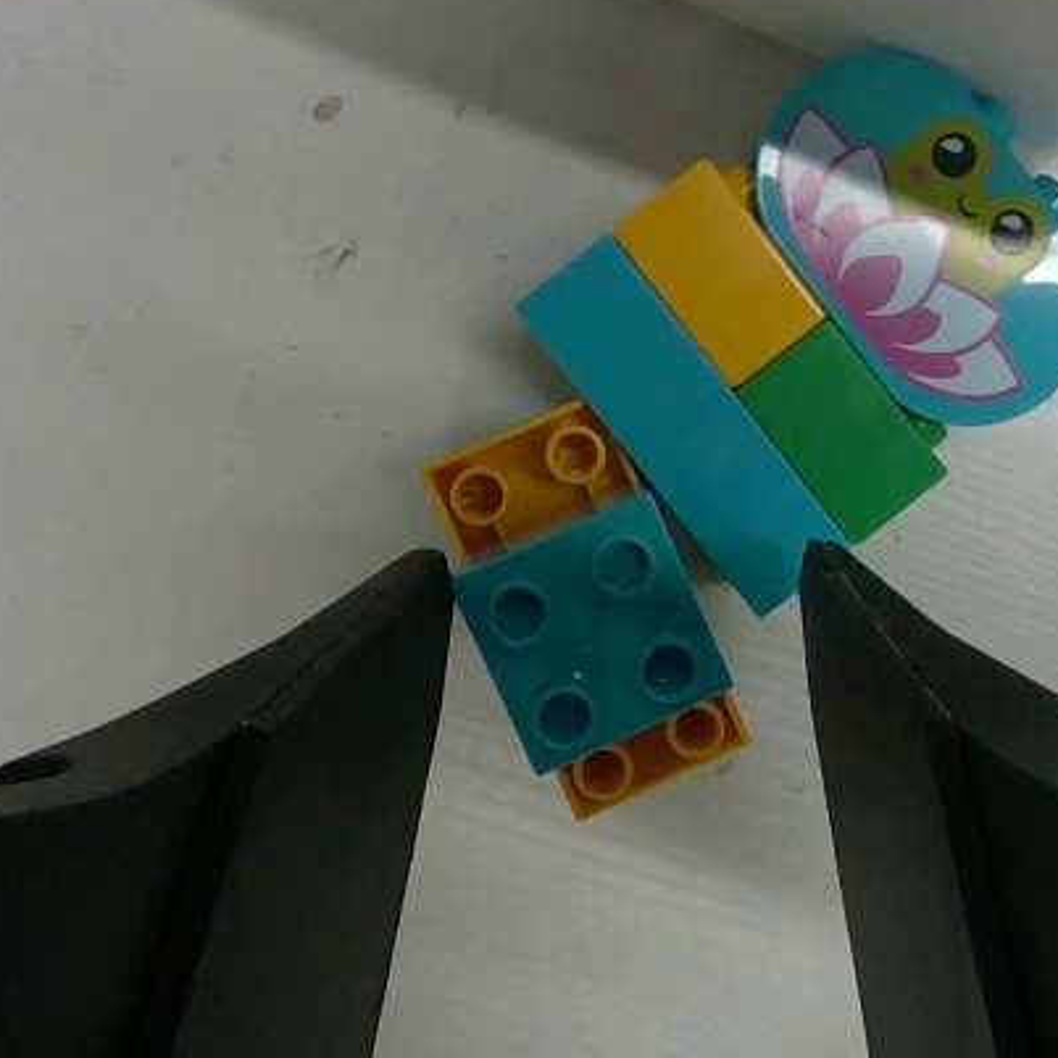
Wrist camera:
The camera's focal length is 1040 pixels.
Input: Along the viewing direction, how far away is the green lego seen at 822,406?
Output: 16.5 cm
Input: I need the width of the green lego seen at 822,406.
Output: 1.9 cm
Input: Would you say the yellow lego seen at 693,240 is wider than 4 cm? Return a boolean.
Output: false
